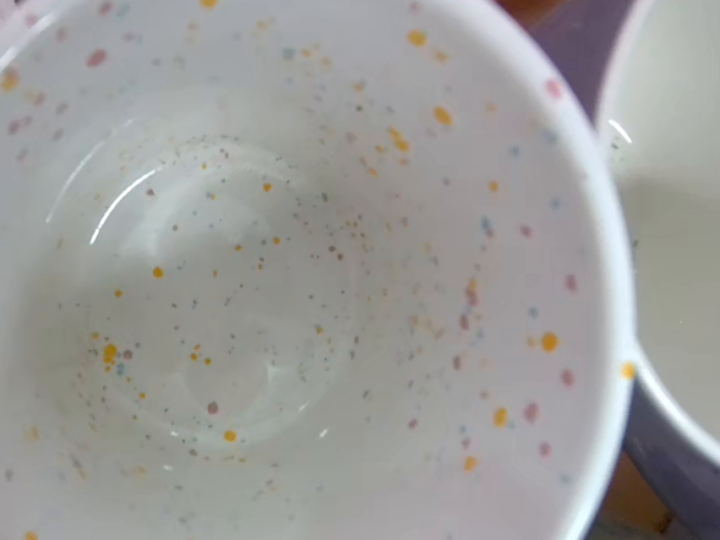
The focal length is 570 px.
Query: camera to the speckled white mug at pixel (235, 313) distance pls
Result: ~0.139m
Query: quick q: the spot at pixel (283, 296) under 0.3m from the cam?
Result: yes
